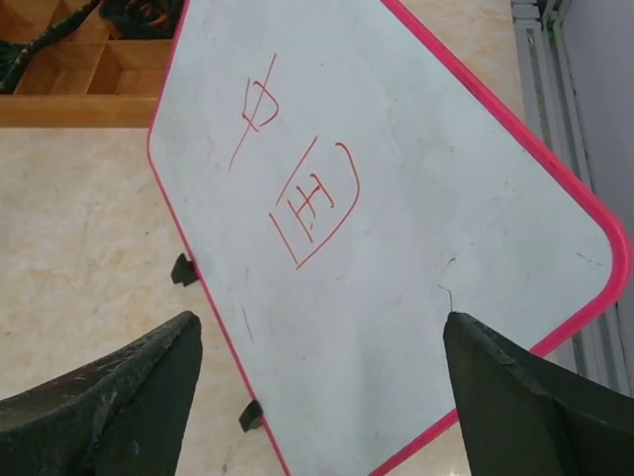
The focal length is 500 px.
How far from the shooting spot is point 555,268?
0.660 feet

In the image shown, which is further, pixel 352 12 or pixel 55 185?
pixel 55 185

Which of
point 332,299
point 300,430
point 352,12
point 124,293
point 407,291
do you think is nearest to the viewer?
point 407,291

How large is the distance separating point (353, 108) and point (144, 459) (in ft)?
0.767

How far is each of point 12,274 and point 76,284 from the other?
7.3 cm

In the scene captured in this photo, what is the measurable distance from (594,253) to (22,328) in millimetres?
502

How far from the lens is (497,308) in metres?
0.224

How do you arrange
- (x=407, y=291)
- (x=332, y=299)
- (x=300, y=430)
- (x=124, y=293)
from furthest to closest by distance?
1. (x=124, y=293)
2. (x=300, y=430)
3. (x=332, y=299)
4. (x=407, y=291)

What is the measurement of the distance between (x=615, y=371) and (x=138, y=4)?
66.5 cm

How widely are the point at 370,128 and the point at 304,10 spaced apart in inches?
3.95

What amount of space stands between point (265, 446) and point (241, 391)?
52mm

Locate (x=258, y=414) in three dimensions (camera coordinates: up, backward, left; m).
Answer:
(-0.142, -0.397, 0.046)

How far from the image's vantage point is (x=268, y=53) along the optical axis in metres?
0.360

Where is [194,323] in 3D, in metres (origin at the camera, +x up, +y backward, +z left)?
(-0.024, -0.143, 0.035)

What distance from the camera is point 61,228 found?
53.8 cm

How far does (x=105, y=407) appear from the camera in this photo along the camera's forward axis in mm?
85

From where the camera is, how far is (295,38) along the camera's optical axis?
13.10 inches

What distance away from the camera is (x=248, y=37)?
0.378 m

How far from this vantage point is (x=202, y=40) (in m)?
0.439

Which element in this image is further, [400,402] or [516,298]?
[400,402]

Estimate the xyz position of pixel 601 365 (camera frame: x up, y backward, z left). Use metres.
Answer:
(-0.120, -0.453, -0.270)

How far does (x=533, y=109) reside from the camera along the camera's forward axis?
56.9 cm
